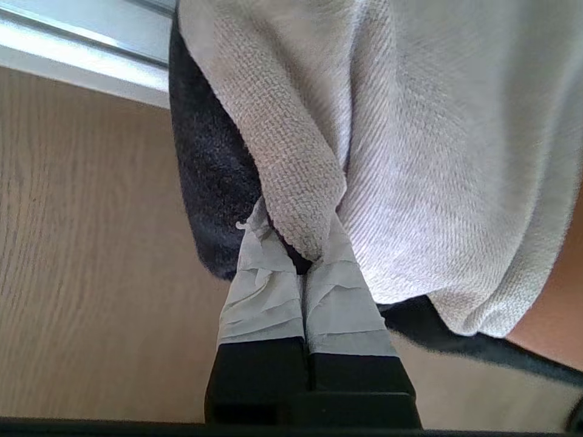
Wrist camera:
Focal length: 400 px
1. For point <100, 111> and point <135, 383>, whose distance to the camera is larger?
Point <135, 383>
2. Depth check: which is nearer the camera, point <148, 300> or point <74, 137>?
Point <74, 137>
